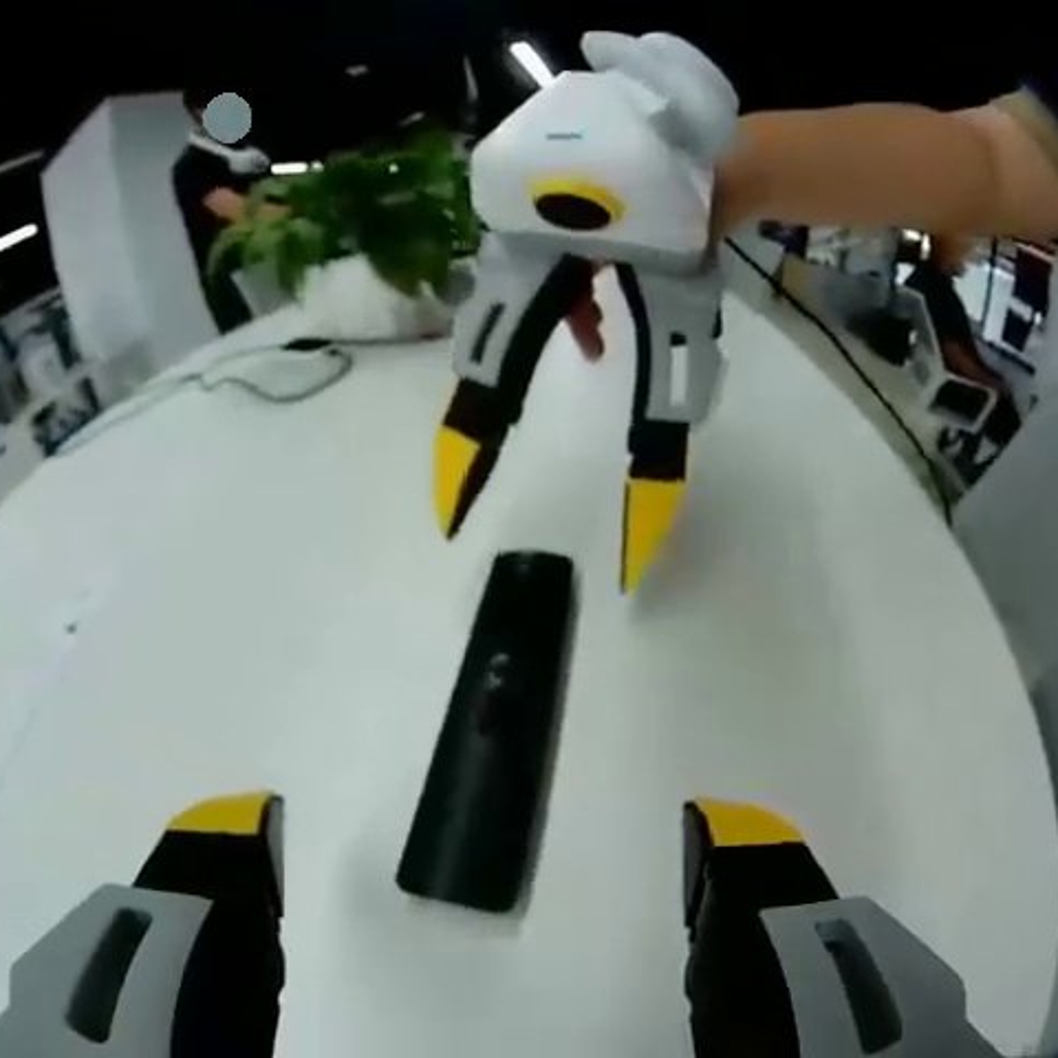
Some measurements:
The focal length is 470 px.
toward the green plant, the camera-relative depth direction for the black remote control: farther
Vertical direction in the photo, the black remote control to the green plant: up.
